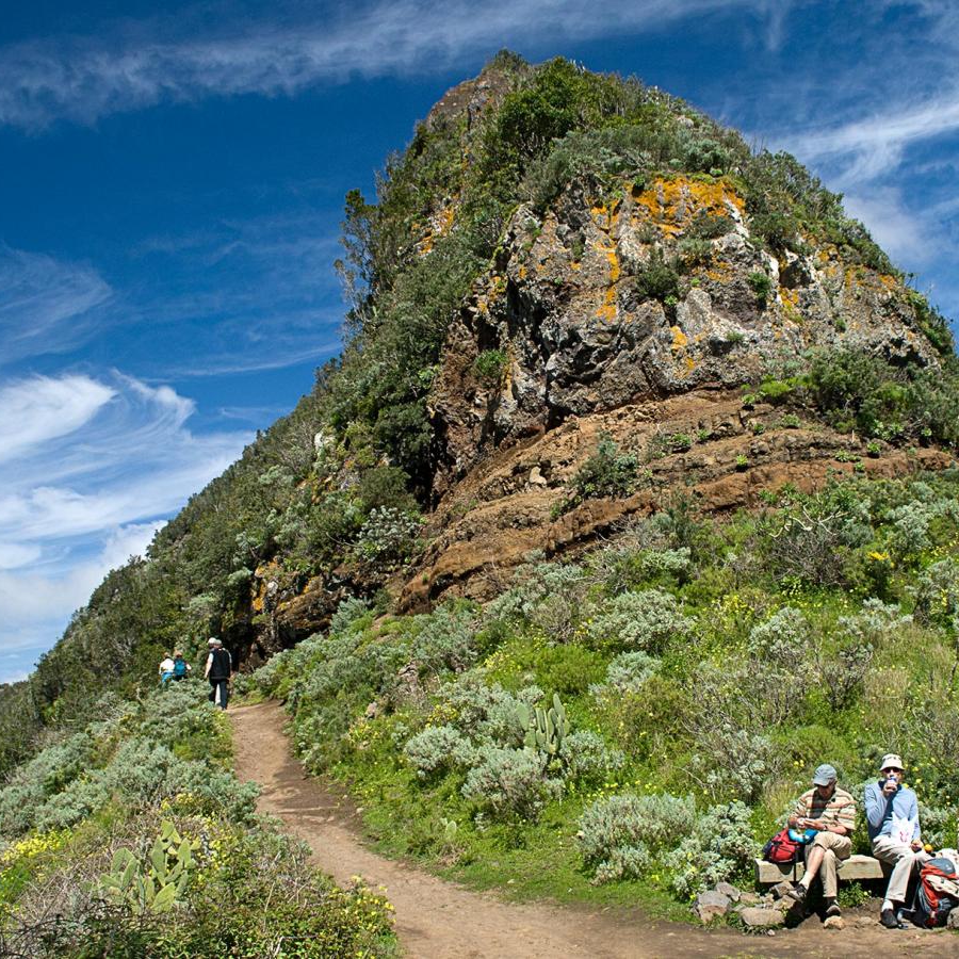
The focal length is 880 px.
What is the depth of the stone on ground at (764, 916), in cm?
652.0
